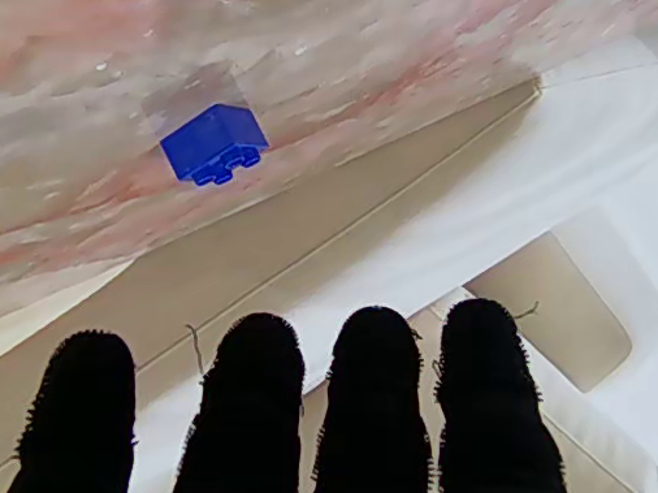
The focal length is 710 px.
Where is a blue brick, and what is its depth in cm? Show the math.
Pixel: (216, 146)
Endpoints: (174, 172), (256, 121)
Apparent size = sqrt((256 - 174)^2 + (172 - 121)^2) = 97 px
True size ≈ 4.1 cm
Depth = focal length * true size / apparent size = 710 * 4.1 / 97 = 30.0 cm
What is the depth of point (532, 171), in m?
0.591
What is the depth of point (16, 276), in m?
0.378
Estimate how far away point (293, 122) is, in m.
0.368
